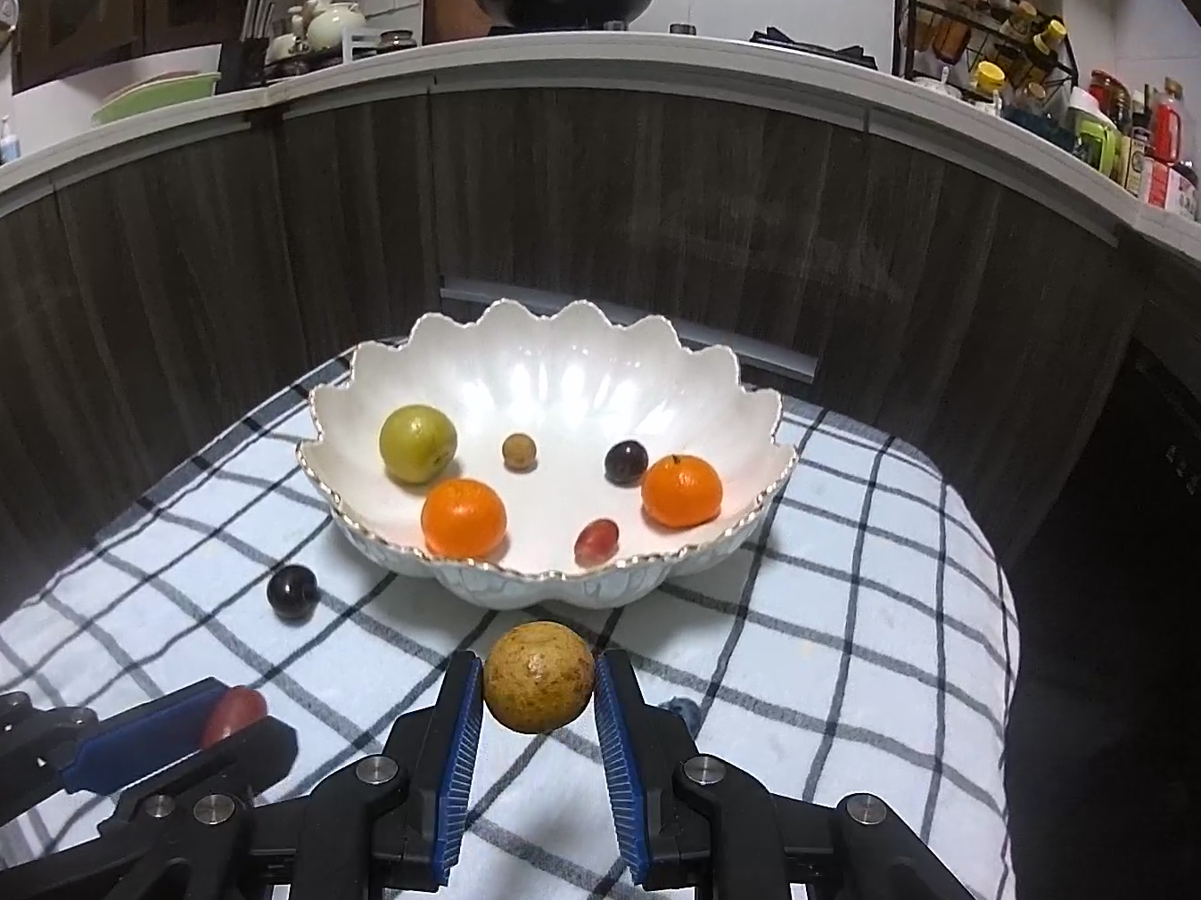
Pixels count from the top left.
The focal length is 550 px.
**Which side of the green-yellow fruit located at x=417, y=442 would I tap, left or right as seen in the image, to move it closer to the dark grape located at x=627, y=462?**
left

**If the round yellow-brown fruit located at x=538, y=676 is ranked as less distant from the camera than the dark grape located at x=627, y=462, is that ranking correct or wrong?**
correct

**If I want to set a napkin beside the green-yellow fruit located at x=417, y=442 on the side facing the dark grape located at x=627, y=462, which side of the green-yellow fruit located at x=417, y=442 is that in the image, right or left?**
right

